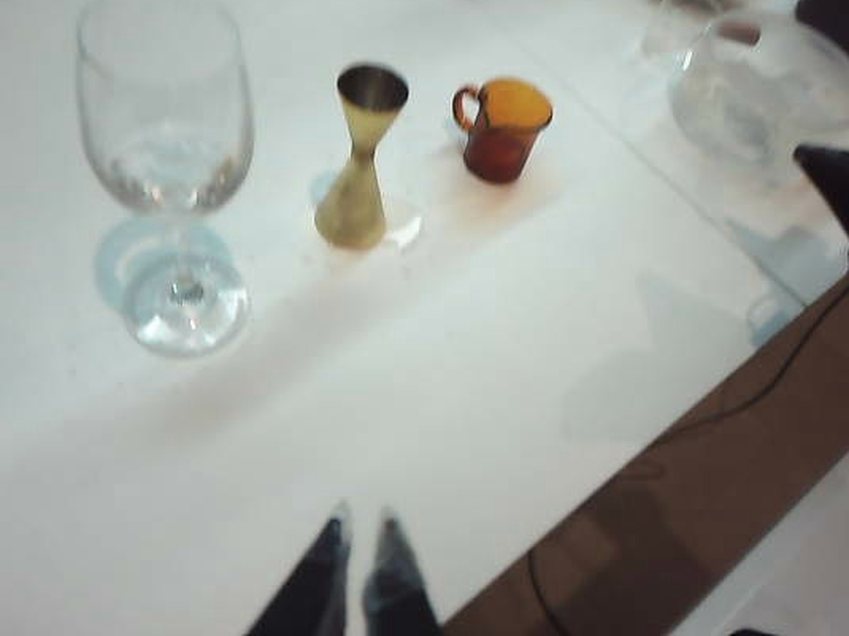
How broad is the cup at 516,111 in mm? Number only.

62

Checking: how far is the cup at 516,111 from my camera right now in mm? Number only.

548

